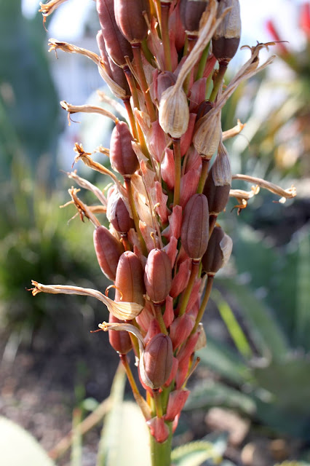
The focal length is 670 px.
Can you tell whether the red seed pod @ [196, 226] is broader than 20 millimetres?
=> no
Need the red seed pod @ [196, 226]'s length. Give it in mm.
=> 24
